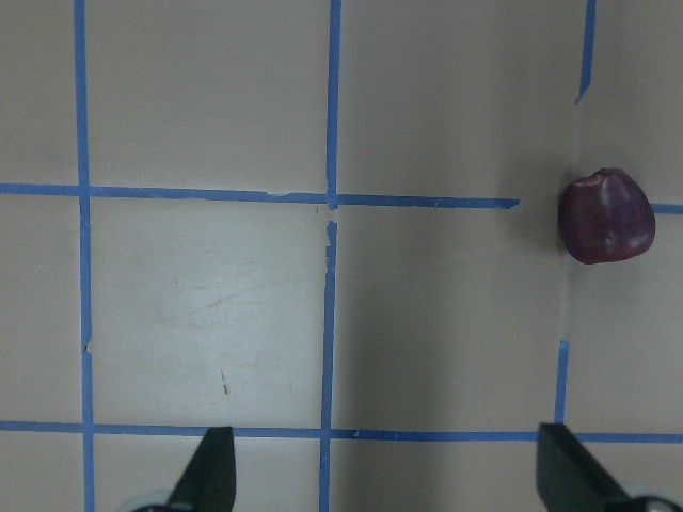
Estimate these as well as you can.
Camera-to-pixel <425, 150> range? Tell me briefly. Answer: It's roughly 18.9 inches from the lens.
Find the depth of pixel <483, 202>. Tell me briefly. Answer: Looks like 19.1 inches.
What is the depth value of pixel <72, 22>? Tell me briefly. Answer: Estimated at 18.2 inches.
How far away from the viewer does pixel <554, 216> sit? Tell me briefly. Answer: Somewhere near 19.3 inches.
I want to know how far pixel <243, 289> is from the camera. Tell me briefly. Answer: The camera is 19.3 inches from pixel <243, 289>.
